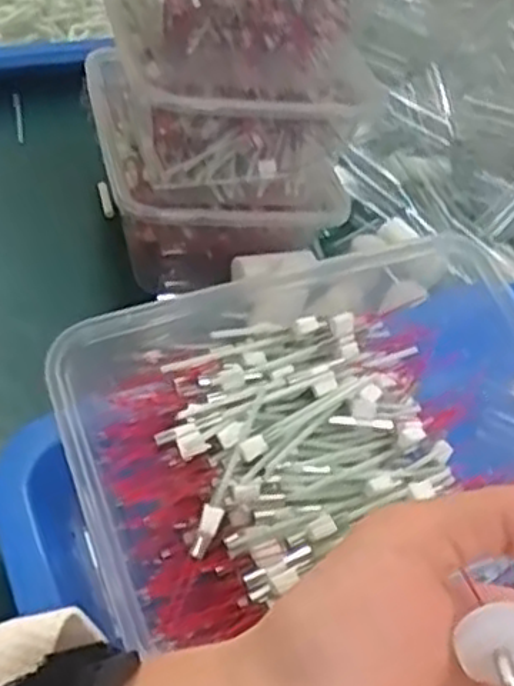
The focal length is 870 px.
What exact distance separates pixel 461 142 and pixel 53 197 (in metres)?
0.268

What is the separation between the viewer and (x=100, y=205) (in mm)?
491

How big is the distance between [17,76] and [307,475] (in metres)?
0.399

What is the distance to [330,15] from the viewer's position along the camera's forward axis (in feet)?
1.332

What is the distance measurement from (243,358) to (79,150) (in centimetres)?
27.1

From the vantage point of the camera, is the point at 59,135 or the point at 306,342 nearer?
the point at 306,342

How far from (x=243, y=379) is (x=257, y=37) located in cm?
18.7

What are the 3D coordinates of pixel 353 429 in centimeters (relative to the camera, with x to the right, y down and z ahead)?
(3.4, 3.0, 30.8)

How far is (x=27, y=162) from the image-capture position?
19.99 inches

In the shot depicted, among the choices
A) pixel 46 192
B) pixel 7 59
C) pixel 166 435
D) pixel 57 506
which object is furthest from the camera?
pixel 7 59

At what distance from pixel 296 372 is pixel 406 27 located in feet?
1.307

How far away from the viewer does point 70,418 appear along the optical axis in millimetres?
274

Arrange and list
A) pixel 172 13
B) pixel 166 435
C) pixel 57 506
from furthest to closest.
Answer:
1. pixel 172 13
2. pixel 57 506
3. pixel 166 435

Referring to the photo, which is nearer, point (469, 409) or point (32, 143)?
point (469, 409)

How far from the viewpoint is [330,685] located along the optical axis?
0.664ft

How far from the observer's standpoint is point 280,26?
397 mm

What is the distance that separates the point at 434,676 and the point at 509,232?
345 millimetres

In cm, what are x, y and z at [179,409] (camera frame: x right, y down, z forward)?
(-2.6, 2.2, 29.5)

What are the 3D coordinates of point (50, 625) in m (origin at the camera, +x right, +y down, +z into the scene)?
(-0.056, 0.076, 0.241)

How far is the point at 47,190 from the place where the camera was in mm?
493

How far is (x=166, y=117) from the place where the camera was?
0.388 meters

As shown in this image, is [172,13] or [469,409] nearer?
[469,409]

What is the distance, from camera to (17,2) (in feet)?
1.997
